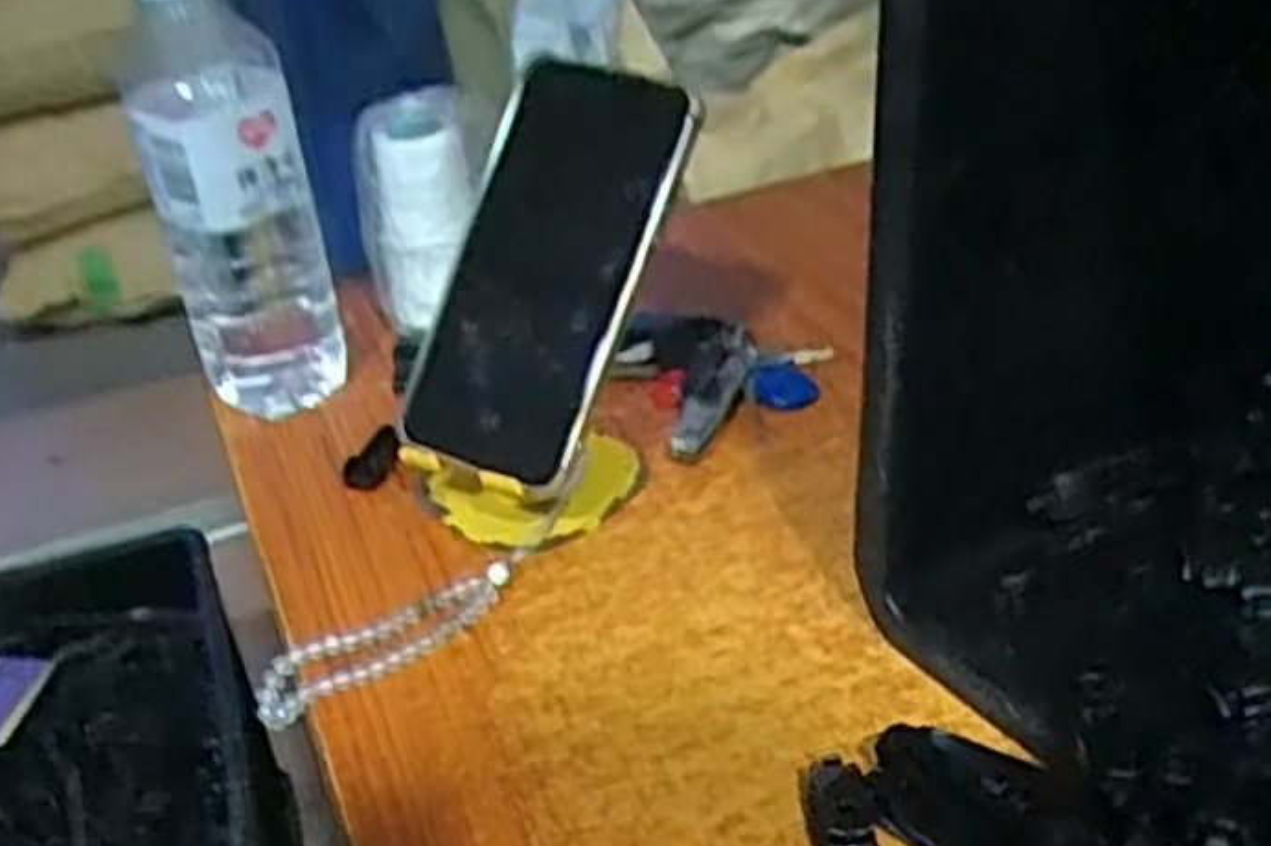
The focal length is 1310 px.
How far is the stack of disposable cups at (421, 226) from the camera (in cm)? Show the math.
Edges: (402, 93), (428, 330)
Real span ≈ 11.9 cm
Apparent span = √((428 − 402)² + (330 − 93)²) = 238 px
Depth = focal length × real span ÷ apparent span = 1310 × 11.9 ÷ 238 = 65.5 cm
